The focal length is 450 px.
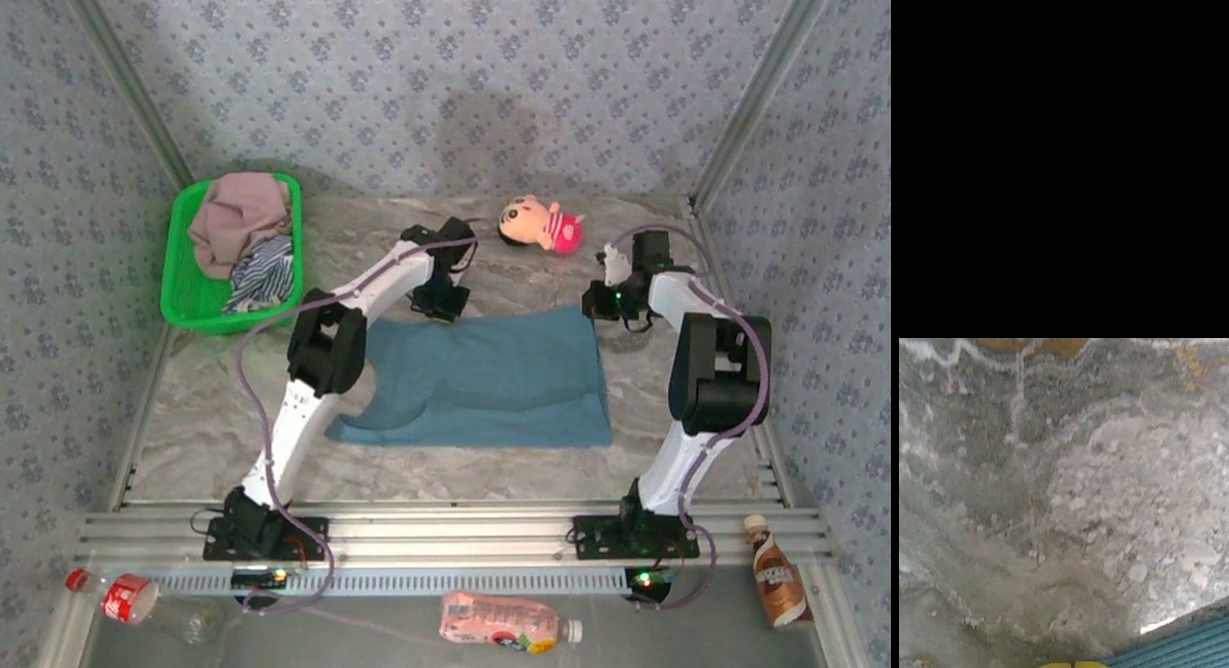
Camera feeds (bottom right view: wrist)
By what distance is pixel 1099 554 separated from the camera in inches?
3.37

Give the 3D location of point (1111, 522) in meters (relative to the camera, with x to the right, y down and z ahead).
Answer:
(0.009, 0.004, 0.084)

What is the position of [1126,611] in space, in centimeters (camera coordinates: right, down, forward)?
(1.3, 2.2, 9.0)

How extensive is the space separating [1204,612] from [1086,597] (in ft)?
0.08

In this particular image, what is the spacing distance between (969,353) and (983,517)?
1.12 inches

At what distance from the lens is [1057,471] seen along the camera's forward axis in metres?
0.08

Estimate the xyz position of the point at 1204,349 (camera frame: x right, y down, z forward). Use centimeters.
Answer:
(2.4, -2.6, 7.6)

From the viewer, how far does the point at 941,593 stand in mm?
86

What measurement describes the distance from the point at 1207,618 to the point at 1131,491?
0.03 meters

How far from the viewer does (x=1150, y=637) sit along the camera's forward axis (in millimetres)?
92

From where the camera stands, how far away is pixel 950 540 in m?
0.08

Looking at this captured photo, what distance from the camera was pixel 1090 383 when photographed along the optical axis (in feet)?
0.25

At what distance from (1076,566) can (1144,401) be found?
33 mm

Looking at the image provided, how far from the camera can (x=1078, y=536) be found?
84 mm

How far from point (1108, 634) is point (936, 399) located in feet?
0.18

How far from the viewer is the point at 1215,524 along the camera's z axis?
0.09m

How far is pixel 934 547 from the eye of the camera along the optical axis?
0.08 metres
